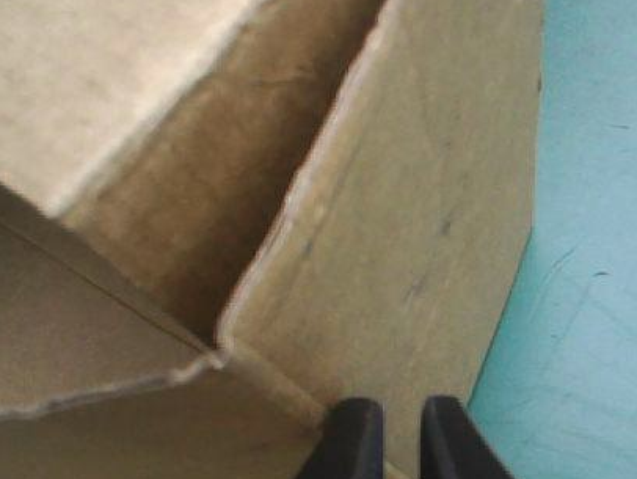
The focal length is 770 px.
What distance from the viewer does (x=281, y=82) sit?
0.303 feet

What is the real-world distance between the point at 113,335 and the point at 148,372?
0.066ft

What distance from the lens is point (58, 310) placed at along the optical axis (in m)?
0.29

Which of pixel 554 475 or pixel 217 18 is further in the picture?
pixel 554 475

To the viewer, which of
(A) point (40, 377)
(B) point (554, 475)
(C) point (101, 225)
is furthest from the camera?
(A) point (40, 377)

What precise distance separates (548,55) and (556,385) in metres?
0.12

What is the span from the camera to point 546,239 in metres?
0.26

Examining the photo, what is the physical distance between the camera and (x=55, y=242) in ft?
0.99

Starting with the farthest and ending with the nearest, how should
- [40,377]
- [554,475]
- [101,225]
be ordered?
[40,377], [554,475], [101,225]

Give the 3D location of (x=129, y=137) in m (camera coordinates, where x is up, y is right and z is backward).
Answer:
(0.010, -0.019, -0.080)

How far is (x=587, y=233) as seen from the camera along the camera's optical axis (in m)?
0.26

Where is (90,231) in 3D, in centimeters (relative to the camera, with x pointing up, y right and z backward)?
(0.1, -2.2, -7.7)

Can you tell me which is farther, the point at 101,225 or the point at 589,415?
the point at 589,415

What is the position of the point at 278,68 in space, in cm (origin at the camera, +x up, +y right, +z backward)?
(2.0, -0.5, -9.1)

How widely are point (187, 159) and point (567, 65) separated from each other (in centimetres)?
23.0

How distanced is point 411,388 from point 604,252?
125mm

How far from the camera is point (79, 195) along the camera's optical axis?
7.7cm

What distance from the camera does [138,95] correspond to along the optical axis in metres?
0.08

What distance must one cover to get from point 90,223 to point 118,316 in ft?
0.71

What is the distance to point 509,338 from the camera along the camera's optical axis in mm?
251

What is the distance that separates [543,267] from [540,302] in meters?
0.01

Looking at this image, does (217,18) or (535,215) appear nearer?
(217,18)

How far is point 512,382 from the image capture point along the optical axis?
246mm
